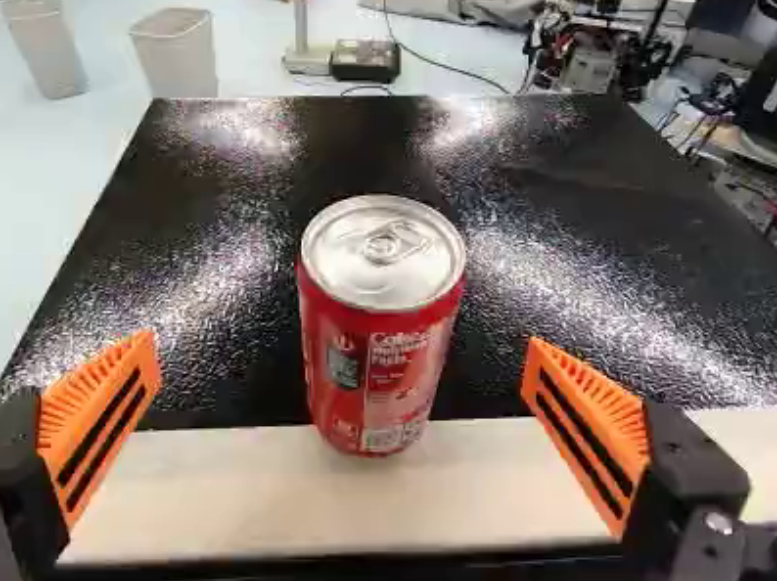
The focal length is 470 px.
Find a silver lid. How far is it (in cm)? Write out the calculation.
Location: (380, 251)
Edge pixels: (302, 254), (464, 254)
Size in pixels = 464 - 302 = 162 px
Real size ≈ 5.5 cm
Distance from the camera = focal length × real size / size in pixels = 470 × 5.5 / 162 = 16.0 cm
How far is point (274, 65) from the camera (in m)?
2.522
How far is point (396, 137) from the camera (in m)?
0.417
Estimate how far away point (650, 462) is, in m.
0.115
